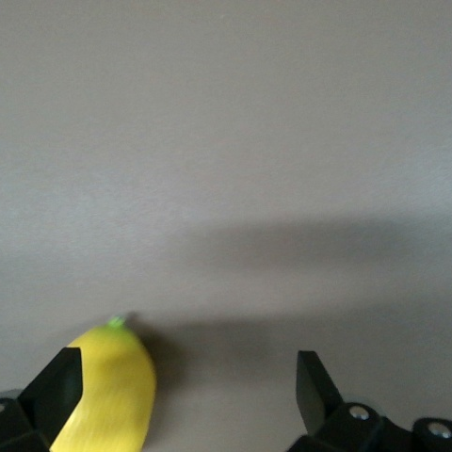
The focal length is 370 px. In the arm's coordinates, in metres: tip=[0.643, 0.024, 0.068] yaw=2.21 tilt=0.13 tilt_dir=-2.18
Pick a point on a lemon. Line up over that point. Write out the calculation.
Lemon: at (111, 388)
Where the gripper would land: (201, 331)
Offset right in the image: about -0.043 m
Offset up in the image: about -0.016 m
Image right, in the arm's axes = (cos(yaw), sin(yaw)) = (cos(2.21), sin(2.21)) = (-0.597, 0.803)
Image up, in the arm's axes = (-sin(yaw), cos(yaw)) = (-0.803, -0.597)
Move = offset right * image right + offset up * image up = -0.043 * (-0.597, 0.803) + (-0.016) * (-0.803, -0.597) = (0.039, -0.025) m
Goal = tip + move = (0.643, 0.024) + (0.039, -0.025) = (0.682, -0.001) m
Length of the move = sqrt(0.039^2 + (-0.025)^2) = 0.046 m
Lined up already (within 0.02 m)? 0.046 >= 0.02, so no
